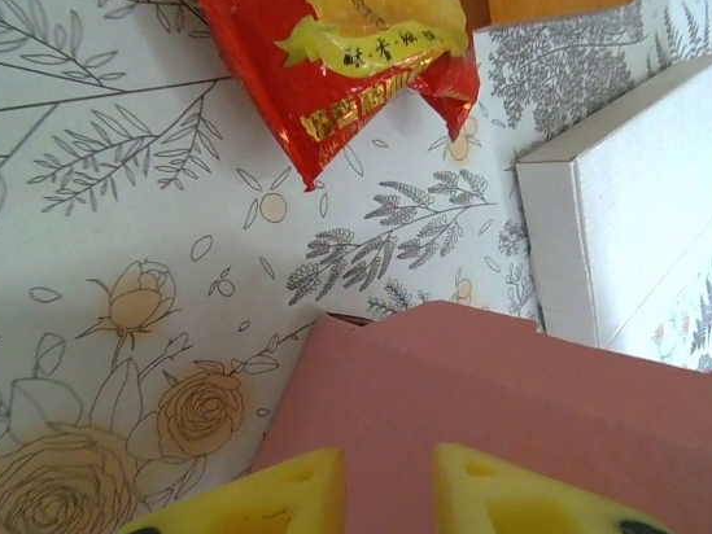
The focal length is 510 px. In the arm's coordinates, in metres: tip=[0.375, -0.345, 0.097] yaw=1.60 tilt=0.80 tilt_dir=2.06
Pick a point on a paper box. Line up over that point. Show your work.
Paper box: at (682, 446)
Going straight down, the gripper lands at: (213, 379)
Error right in the image ~ 0.025 m
Error up in the image ~ 0.009 m (measured in the arm's xy plane; from this camera angle, the point appears below the landing spot)
Image right, in the arm's axes = (cos(yaw), sin(yaw)) = (cos(1.60), sin(1.60)) = (-0.029, 1.000)
Image up, in the arm's axes = (-sin(yaw), cos(yaw)) = (-1.000, -0.029)
Move = error right * image right + error up * image up = 0.025 * (-0.029, 1.000) + 0.009 * (-1.000, -0.029) = (-0.010, 0.025) m
New position = tip + move = (0.375, -0.345) + (-0.010, 0.025) = (0.365, -0.320) m
Length of the move = sqrt((-0.010)**2 + 0.025**2) = 0.027 m
Lined up before the move (within 0.02 m)? 0.027 >= 0.02, so no
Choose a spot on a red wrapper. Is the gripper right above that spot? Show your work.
Red wrapper: at (314, 106)
Going straight down, the gripper lands at: (213, 379)
Error right in the image ~ 0.016 m
Error up in the image ~ 0.075 m
Image right, in the arm's axes = (cos(yaw), sin(yaw)) = (cos(1.60), sin(1.60)) = (-0.029, 1.000)
Image up, in the arm's axes = (-sin(yaw), cos(yaw)) = (-1.000, -0.029)
Move = error right * image right + error up * image up = 0.016 * (-0.029, 1.000) + 0.075 * (-1.000, -0.029) = (-0.075, 0.014) m
New position = tip + move = (0.375, -0.345) + (-0.075, 0.014) = (0.300, -0.331) m
Length of the move = sqrt((-0.075)**2 + 0.014**2) = 0.076 m
Lined up (within 0.02 m)? 0.076 >= 0.02, so no
